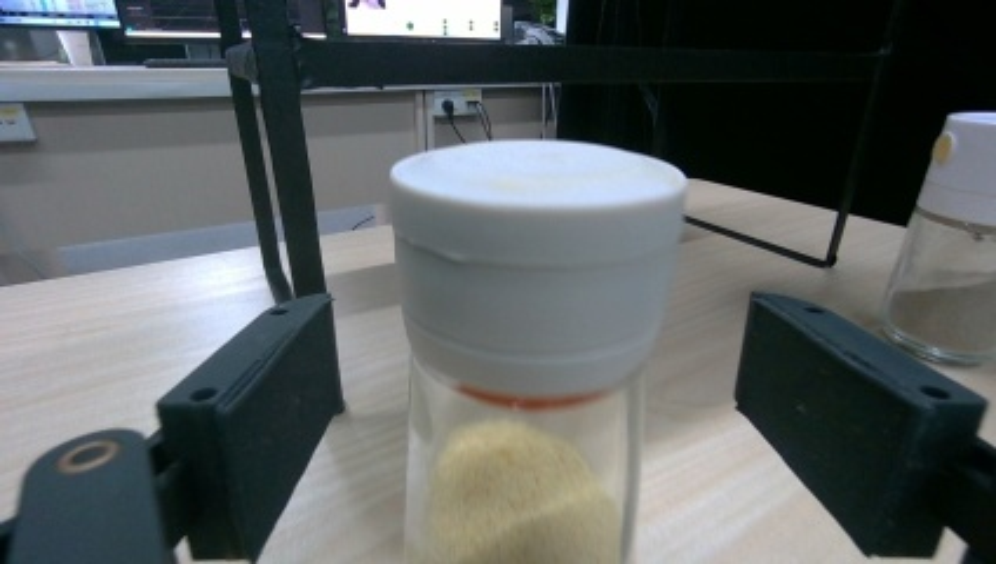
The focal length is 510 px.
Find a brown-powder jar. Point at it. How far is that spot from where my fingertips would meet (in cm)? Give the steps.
Where the fingertips would meet: at (540, 317), depth ≈ 11.4 cm
Brown-powder jar: at (952, 236), depth ≈ 25.3 cm
Forward = object depth - fingertip depth = 25.3 - 11.4 = 13.9 cm
Right of the fingertips ≈ 21.8 cm
Down from the fingertips ≈ -3.1 cm
Distance = √(forward² + right² + down²) = √(13.9² + 21.8² + (-3.1)²) = 26.0 cm
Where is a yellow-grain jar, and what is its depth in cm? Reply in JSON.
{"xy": [534, 353], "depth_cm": 8.4}
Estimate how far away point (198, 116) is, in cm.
117.9
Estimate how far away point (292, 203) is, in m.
0.200
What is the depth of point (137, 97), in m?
1.100
